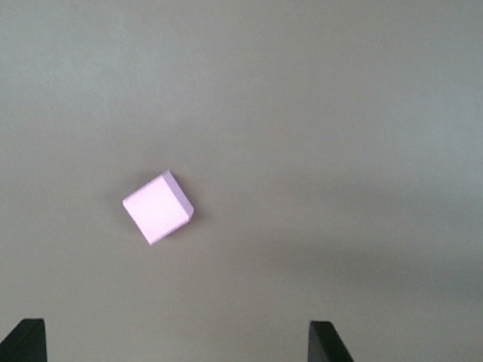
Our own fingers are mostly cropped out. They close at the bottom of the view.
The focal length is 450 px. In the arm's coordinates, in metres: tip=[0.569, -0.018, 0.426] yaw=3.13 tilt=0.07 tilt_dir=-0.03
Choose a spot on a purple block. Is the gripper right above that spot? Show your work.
Purple block: pixel (159, 207)
Going straight down, the gripper lands at: (219, 197)
Error right in the image: about -0.071 m
Error up in the image: about -0.004 m
Image right, in the arm's axes = (cos(yaw), sin(yaw)) = (cos(3.13), sin(3.13)) = (-1.000, 0.012)
Image up, in the arm's axes = (-sin(yaw), cos(yaw)) = (-0.012, -1.000)
Move = error right * image right + error up * image up = -0.071 * (-1.000, 0.012) + (-0.004) * (-0.012, -1.000) = (0.071, 0.003) m
Target = tip + move = (0.569, -0.018) + (0.071, 0.003) = (0.640, -0.015) m
Distance to move = sqrt(0.071^2 + 0.003^2) = 0.071 m
Lined up (within 0.02 m)? 0.071 >= 0.02, so no
